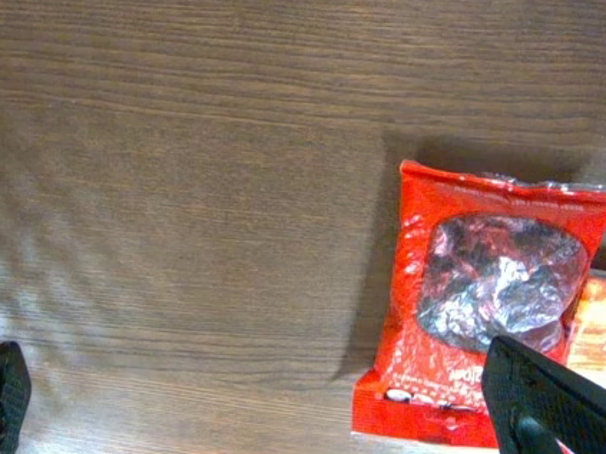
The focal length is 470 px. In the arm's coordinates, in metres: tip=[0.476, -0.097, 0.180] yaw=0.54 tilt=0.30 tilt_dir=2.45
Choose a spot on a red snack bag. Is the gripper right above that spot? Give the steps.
Red snack bag: at (502, 235)
Spot straight below the gripper: (290, 203)
Offset right in the image ~ 0.112 m
Offset up in the image ~ -0.009 m
Image right, in the arm's axes = (cos(yaw), sin(yaw)) = (cos(0.54), sin(0.54)) = (0.858, 0.514)
Image up, in the arm's axes = (-sin(yaw), cos(yaw)) = (-0.514, 0.858)
Move = offset right * image right + offset up * image up = 0.112 * (0.858, 0.514) + (-0.009) * (-0.514, 0.858) = (0.101, 0.050) m
New position = tip + move = (0.476, -0.097) + (0.101, 0.050) = (0.577, -0.047) m
Length of the move = sqrt(0.101**2 + 0.050**2) = 0.113 m
Lined up (within 0.02 m)? 0.113 >= 0.02, so no
